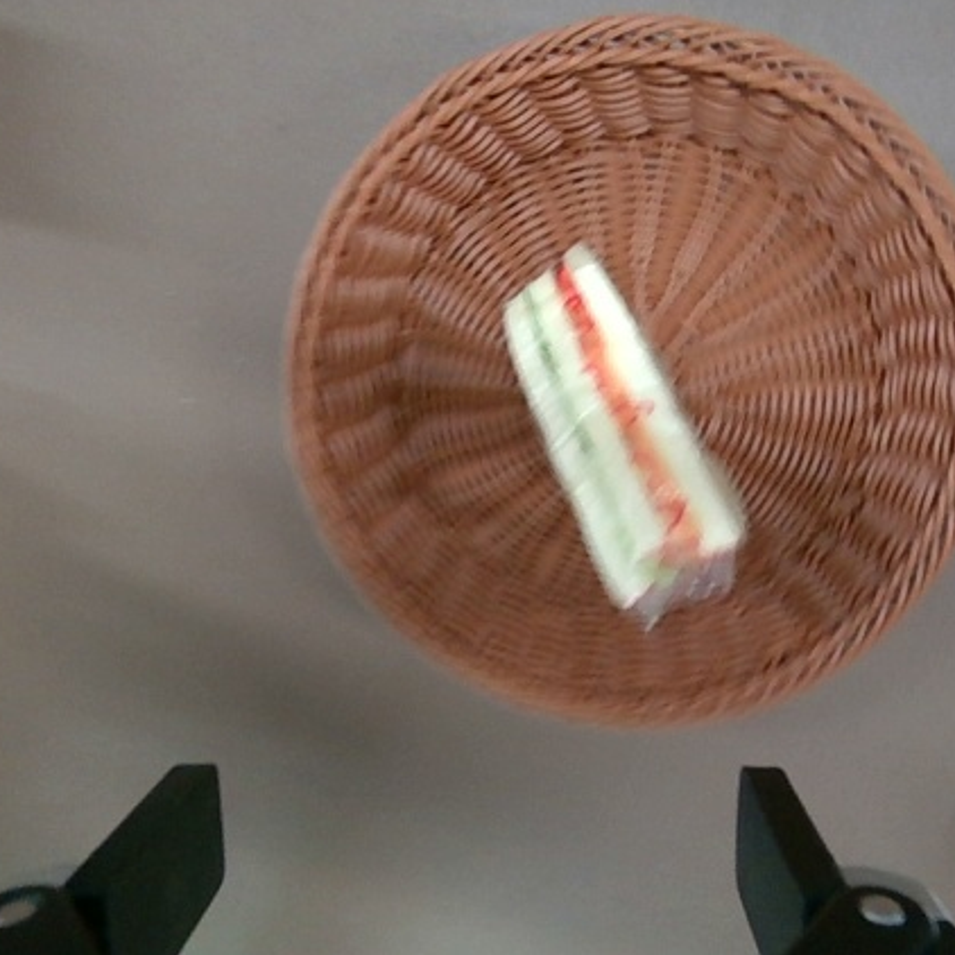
On which side should I place a label so it stays clear of the sandwich, right or left?
=> left
With col = 1 - int(2 * x / width), which index would the sandwich get, column 0 or column 1?
=> column 0
